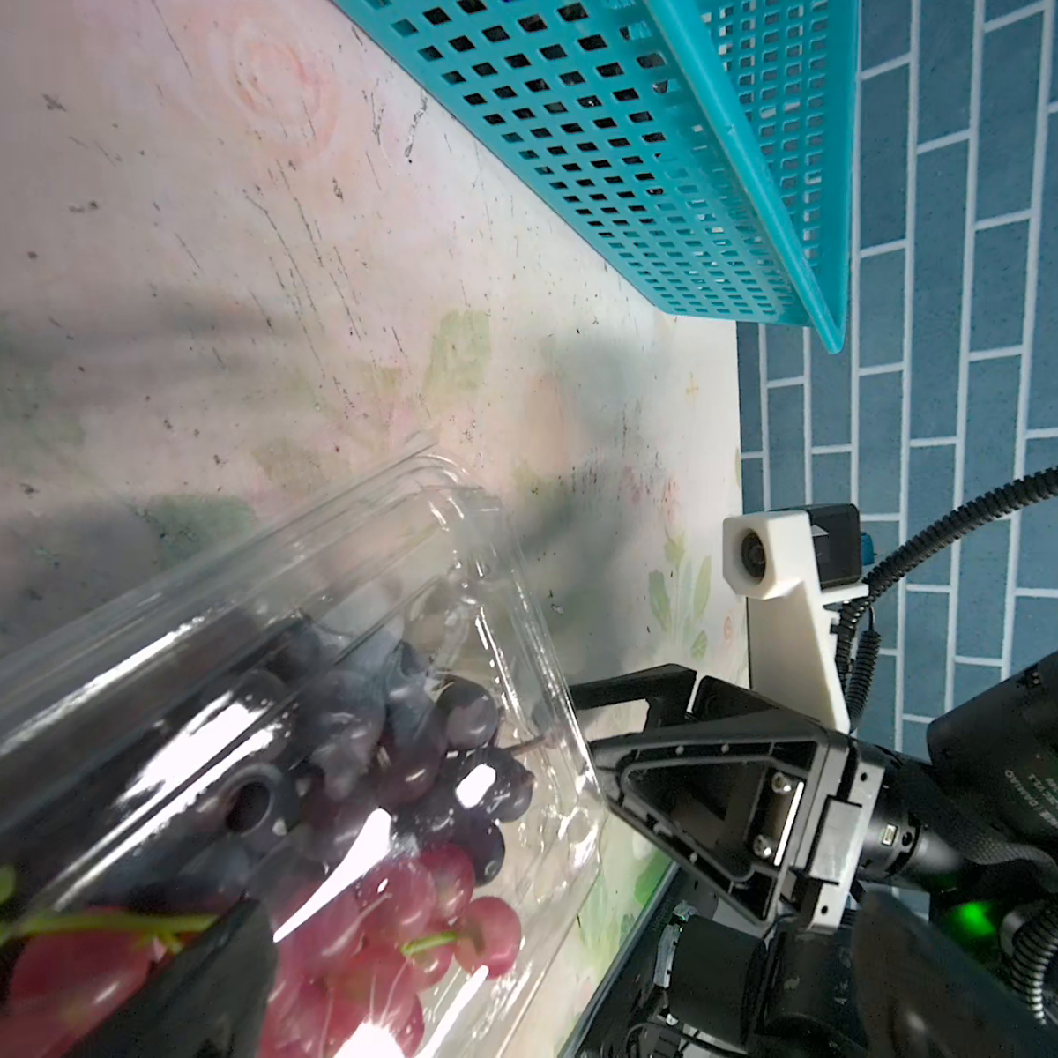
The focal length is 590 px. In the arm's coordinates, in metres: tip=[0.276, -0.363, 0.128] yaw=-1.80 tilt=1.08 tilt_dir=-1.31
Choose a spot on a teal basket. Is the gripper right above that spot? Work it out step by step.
Teal basket: at (666, 115)
Spot straight below the gripper: (193, 765)
Offset right in the image: about 0.100 m
Offset up in the image: about 0.179 m
Image right, in the arm's axes = (cos(yaw), sin(yaw)) = (cos(-1.80), sin(-1.80)) = (-0.227, -0.974)
Image up, in the arm's axes = (-sin(yaw), cos(yaw)) = (0.974, -0.227)
Move = offset right * image right + offset up * image up = 0.100 * (-0.227, -0.974) + 0.179 * (0.974, -0.227) = (0.152, -0.138) m
Goal = tip + move = (0.276, -0.363) + (0.152, -0.138) = (0.428, -0.501) m
Distance to move = sqrt(0.152^2 + (-0.138)^2) = 0.205 m
Lined up (within 0.02 m)? 0.205 >= 0.02, so no
